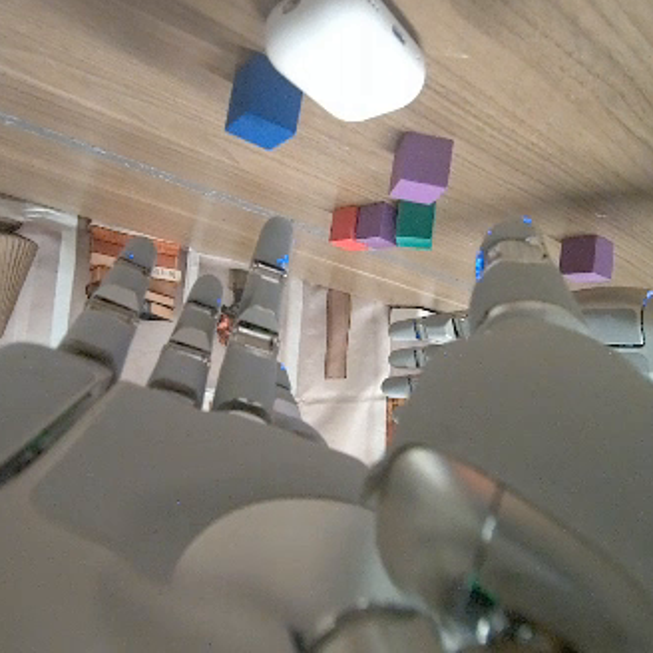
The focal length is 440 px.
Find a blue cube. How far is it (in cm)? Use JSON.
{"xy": [263, 102], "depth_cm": 19.3}
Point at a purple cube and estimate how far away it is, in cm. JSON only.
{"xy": [421, 164], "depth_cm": 23.1}
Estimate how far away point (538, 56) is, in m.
0.17
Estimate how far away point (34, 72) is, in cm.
24.2
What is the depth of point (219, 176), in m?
0.34
